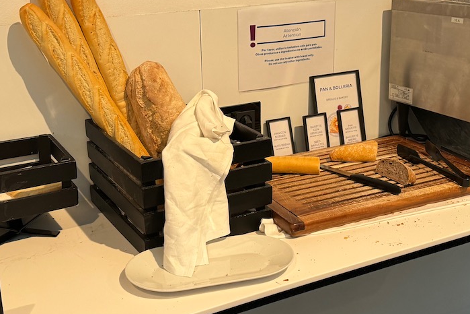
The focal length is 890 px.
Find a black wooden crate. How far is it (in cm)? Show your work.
Pixel: (146, 185)
Edges: (91, 187), (269, 179)
Size in the image = sqrt((269 - 91)^2 + (187 - 179)^2) = 178 px
Physical size ≈ 29.4 cm
Depth = focal length * physical size / size in the image = 890 * 29.4 / 178 = 147.0 cm
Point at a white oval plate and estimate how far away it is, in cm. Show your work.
Pixel: (218, 268)
Edges: (128, 278), (293, 252)
Size in the image = sqrt((293 - 128)^2 + (278 - 252)^2) = 167 px
Physical size ≈ 26.3 cm
Depth = focal length * physical size / size in the image = 890 * 26.3 / 167 = 140.2 cm
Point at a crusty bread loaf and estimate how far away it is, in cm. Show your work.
Pixel: (79, 77)
Edges: (23, 7), (140, 154)
Size in the image = sqrt((140 - 23)^2 + (154 - 7)^2) = 188 px
Physical size ≈ 31.7 cm
Depth = focal length * physical size / size in the image = 890 * 31.7 / 188 = 150.1 cm
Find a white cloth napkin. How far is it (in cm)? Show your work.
Pixel: (196, 182)
Edges: (186, 275), (206, 89)
Size in the image = sqrt((206 - 186)^2 + (275 - 89)^2) = 187 px
Physical size ≈ 29.0 cm
Depth = focal length * physical size / size in the image = 890 * 29.0 / 187 = 138.0 cm
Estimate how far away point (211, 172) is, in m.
1.395
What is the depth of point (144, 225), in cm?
142.7
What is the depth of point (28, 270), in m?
1.424
